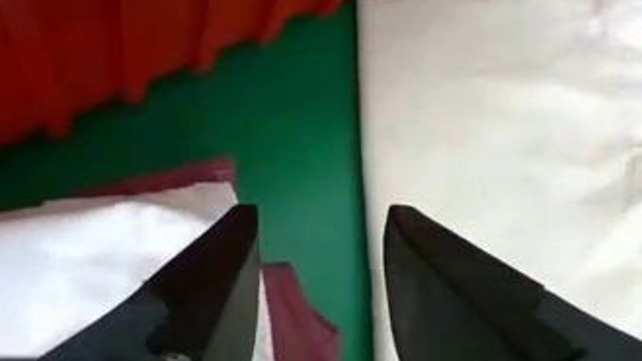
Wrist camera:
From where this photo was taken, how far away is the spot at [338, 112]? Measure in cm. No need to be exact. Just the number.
28
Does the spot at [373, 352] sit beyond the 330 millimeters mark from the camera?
No
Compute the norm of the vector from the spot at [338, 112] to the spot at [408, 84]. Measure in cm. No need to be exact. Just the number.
4
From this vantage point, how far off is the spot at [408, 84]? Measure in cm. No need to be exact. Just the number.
29
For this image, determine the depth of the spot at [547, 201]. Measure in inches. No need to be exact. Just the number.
11
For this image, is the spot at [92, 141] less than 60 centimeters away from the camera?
Yes
